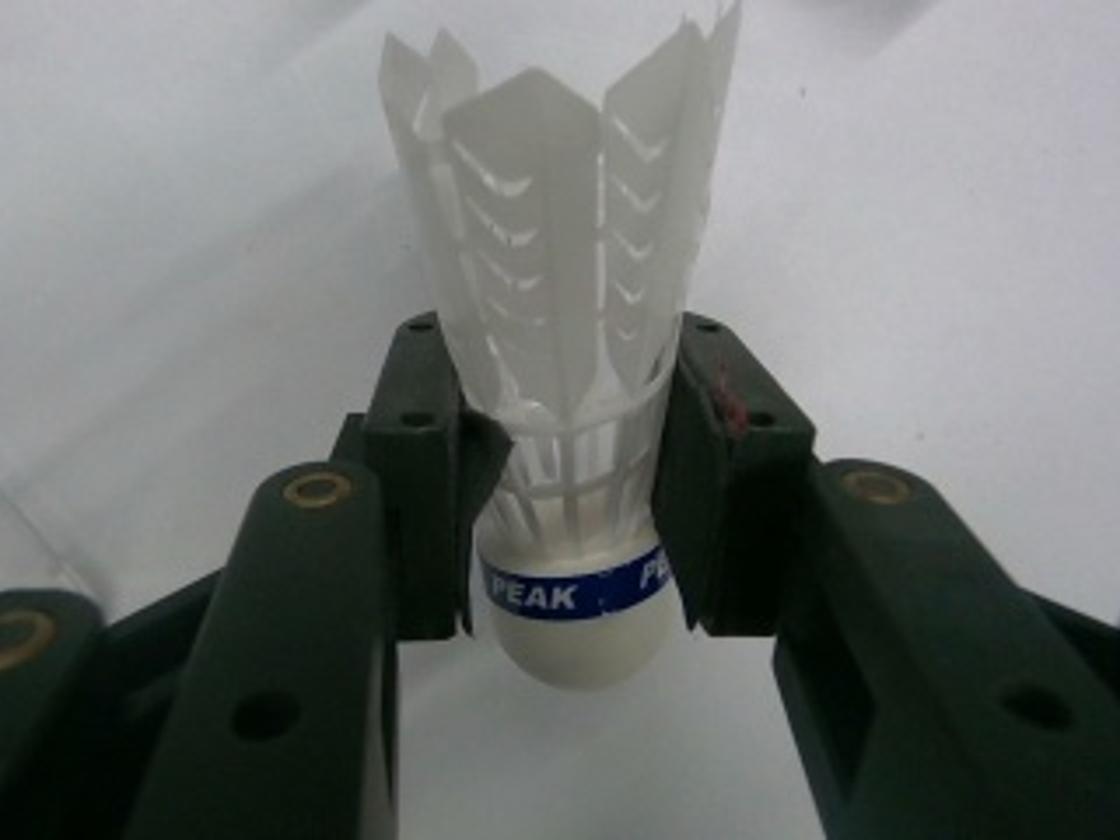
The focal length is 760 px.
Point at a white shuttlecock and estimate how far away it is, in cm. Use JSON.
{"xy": [558, 183], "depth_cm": 7.3}
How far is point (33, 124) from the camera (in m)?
0.125
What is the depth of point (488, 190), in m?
0.074
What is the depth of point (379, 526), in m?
0.073
